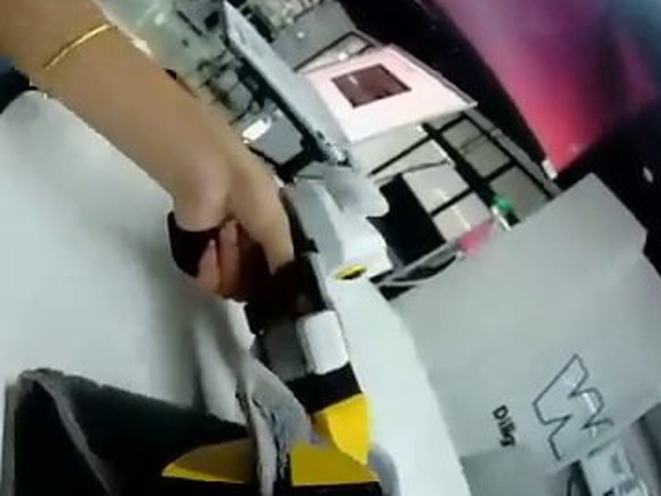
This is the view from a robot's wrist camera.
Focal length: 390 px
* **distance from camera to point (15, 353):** 12.0 centimeters
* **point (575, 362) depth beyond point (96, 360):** 204.7 centimeters
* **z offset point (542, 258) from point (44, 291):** 238.4 centimeters
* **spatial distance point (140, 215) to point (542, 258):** 283.7 centimeters
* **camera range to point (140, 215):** 26.7 centimeters
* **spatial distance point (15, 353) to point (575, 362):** 288.0 centimeters
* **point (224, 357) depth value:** 26.9 centimeters
